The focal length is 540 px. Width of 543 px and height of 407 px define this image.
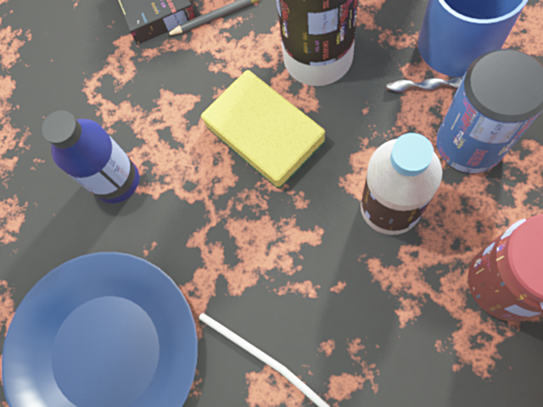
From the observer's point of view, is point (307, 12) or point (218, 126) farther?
point (218, 126)

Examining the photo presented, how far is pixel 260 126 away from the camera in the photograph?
0.551 metres

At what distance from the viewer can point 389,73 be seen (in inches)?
23.12

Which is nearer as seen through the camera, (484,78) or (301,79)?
(484,78)

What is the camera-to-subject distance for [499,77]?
44.1 centimetres

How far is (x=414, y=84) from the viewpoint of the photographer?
568mm

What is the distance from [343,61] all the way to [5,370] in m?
0.452

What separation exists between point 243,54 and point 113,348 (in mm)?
345

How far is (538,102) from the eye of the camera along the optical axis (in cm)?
43.2

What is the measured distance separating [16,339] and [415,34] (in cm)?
52.1

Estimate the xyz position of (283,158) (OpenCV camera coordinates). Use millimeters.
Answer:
(12, -44, 538)

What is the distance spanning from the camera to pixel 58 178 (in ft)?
1.923

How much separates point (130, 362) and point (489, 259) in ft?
1.105

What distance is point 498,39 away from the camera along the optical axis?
522 mm

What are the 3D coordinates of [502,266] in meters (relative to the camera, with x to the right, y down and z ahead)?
(0.175, 0.048, 0.421)

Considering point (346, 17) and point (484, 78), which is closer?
point (484, 78)

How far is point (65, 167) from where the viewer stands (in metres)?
0.481
